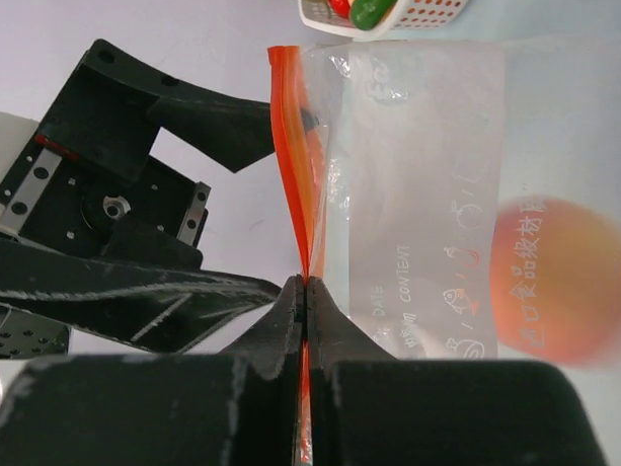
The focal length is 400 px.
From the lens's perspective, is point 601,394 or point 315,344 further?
point 601,394

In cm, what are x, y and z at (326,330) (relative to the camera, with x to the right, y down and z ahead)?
(0.4, 2.2, 9.0)

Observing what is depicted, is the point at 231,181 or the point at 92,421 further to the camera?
the point at 231,181

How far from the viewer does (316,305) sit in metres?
0.108

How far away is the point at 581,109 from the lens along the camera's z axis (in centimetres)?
27.7

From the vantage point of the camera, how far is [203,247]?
78.2 cm

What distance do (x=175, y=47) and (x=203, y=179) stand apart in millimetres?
219

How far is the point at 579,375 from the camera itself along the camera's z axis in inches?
10.87

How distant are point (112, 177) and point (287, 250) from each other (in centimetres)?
65.0

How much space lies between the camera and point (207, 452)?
3.0 cm

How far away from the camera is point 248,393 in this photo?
0.127ft

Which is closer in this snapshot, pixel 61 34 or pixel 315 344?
pixel 315 344

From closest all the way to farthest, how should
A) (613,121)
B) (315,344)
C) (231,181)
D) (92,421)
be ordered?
(92,421) < (315,344) < (613,121) < (231,181)

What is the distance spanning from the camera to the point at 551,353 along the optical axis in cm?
27.7

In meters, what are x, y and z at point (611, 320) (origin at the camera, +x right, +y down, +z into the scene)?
(0.200, 0.058, 0.259)

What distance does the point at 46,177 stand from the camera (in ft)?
0.601

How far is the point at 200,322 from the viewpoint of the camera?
0.183 m

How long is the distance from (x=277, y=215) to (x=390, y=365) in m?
0.765

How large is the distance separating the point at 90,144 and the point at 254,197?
22.27 inches

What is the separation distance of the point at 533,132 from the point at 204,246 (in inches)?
24.41

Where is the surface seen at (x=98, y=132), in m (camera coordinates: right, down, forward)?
(-0.107, -0.051, 0.199)

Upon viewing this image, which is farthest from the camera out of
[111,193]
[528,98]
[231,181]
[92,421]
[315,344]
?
[231,181]
